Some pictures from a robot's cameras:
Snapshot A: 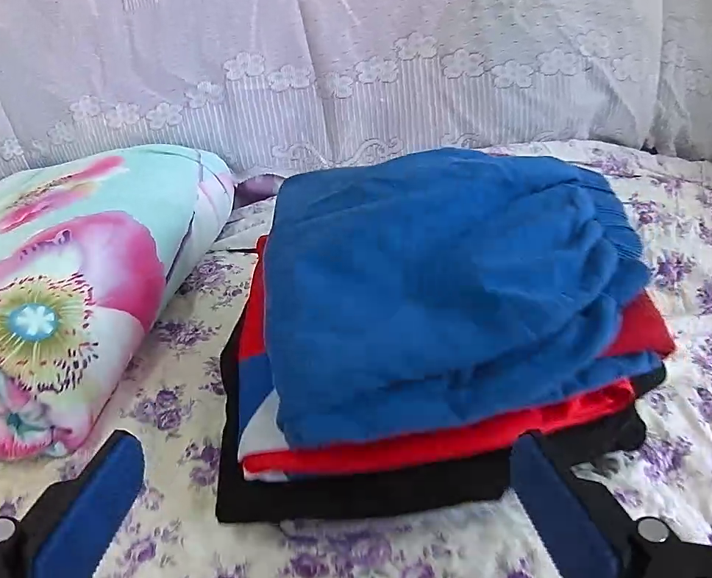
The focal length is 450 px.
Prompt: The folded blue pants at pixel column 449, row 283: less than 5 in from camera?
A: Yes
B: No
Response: B

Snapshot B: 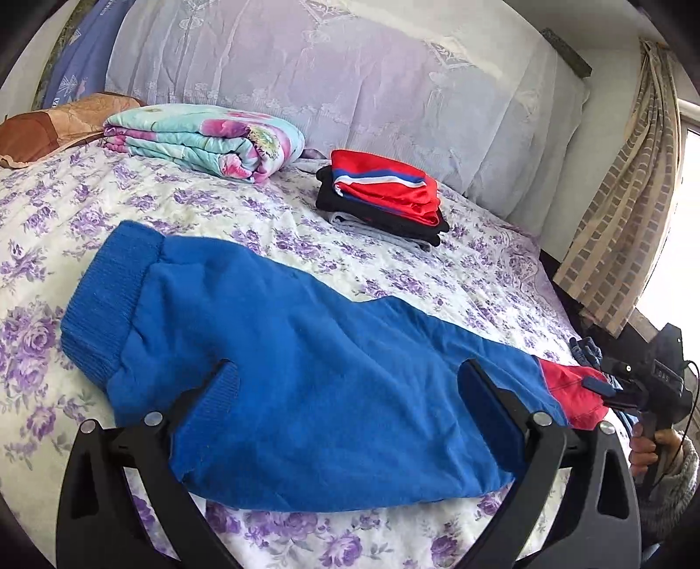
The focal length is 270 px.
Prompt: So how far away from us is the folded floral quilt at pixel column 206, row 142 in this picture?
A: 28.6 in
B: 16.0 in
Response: B

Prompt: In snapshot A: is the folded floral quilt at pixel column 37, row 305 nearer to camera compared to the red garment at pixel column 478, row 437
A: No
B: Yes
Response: A

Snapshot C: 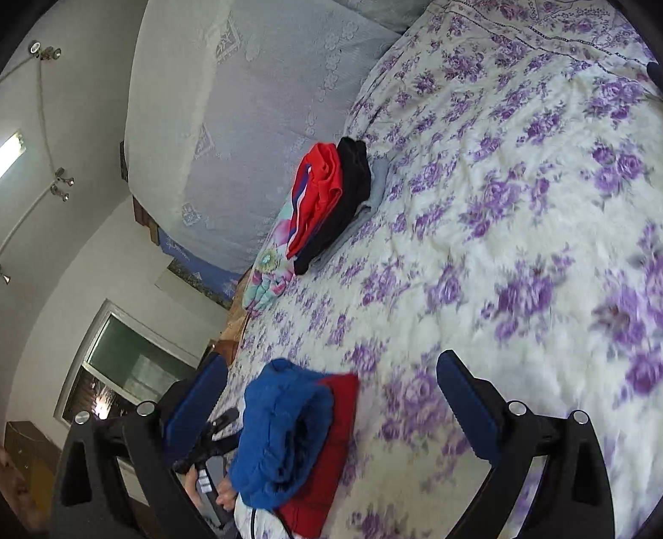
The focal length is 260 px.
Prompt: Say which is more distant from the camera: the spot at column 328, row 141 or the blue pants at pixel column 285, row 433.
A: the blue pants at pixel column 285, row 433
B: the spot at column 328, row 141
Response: B

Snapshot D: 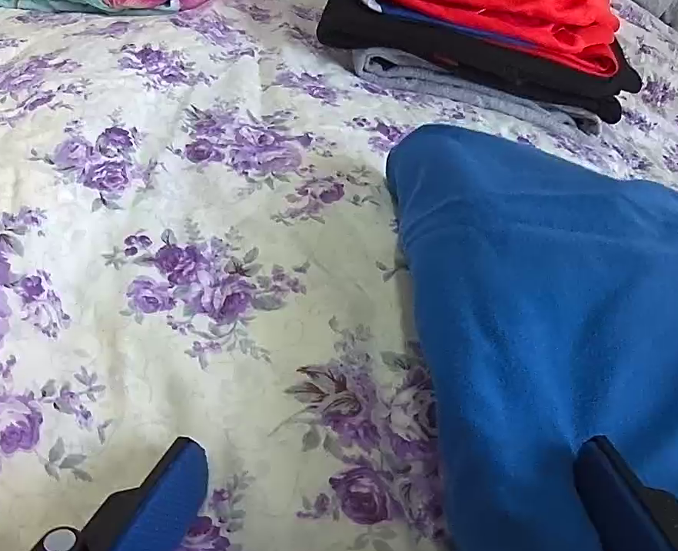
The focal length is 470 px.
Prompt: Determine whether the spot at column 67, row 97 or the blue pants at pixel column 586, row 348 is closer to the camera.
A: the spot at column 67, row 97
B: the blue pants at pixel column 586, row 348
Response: B

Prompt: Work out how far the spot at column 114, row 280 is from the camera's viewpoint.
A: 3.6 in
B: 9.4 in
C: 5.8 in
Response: C

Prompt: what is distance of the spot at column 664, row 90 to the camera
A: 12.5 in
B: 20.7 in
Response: B

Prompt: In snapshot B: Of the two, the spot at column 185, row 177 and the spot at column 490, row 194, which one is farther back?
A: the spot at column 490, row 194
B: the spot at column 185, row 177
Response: A

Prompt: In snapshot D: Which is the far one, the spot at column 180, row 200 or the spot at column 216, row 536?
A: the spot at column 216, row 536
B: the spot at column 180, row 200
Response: B

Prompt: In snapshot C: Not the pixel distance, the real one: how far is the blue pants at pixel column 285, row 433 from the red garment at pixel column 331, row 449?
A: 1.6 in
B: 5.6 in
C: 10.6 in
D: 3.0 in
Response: A

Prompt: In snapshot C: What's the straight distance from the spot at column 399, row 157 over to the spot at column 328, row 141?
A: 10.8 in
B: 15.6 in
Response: B

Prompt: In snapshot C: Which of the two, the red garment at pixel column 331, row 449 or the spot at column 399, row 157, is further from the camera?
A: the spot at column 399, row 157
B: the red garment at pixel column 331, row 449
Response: A

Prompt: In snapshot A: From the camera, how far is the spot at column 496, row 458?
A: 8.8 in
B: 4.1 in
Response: A

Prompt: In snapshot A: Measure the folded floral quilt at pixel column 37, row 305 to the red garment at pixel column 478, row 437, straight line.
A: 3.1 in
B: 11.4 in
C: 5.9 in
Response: B

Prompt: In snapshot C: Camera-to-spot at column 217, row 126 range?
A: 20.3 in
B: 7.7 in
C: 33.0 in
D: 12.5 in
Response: C

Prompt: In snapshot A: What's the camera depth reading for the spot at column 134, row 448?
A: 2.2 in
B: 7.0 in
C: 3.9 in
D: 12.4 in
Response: C

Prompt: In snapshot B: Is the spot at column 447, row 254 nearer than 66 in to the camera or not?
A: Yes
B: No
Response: A

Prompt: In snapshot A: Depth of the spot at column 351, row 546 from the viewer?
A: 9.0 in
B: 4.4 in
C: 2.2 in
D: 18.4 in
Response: A

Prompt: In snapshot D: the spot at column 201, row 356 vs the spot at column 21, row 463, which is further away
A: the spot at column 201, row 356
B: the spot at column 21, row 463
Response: A

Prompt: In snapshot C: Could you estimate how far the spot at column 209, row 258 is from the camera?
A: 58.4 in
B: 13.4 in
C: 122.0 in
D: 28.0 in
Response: A

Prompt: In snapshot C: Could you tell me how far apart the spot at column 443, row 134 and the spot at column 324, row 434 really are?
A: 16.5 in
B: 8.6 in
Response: A

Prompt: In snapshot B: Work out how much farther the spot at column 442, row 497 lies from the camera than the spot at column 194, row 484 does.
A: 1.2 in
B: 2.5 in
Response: A

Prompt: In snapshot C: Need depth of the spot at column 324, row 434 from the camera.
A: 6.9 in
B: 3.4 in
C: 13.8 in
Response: A

